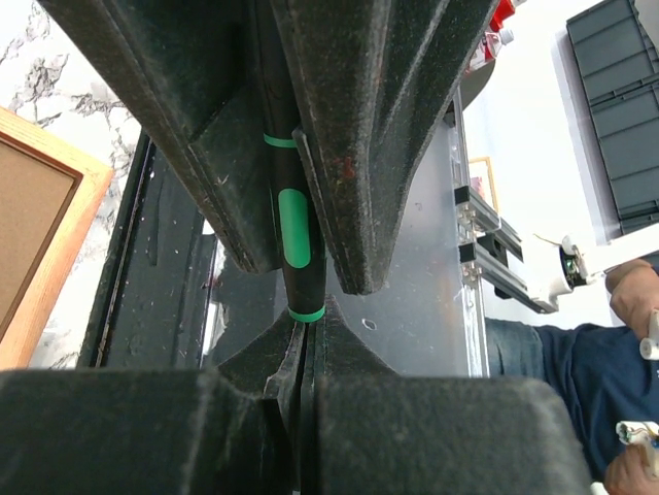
Is the spot at (76, 245) at a shallower depth than the spot at (509, 63)?
=> yes
How far does the camera sit from the spot at (559, 347)?
=> approximately 95.9 centimeters
Can you tell how far the spot at (524, 85) is from the camera?
=> approximately 236.2 centimeters
What is the distance between the camera and the spot at (500, 347)?
=> approximately 89.1 centimeters
How far into the scene is the spot at (187, 93), counting from the camera?
=> approximately 6.9 centimeters
What's the depth of the spot at (118, 227) in this frame?
=> approximately 26.2 centimeters
The spot at (76, 245) and the spot at (500, 347): distance?
=> approximately 87.2 centimeters
What is the distance between the spot at (118, 227) and the spot at (187, 93), measured point to point?
=> approximately 22.5 centimeters
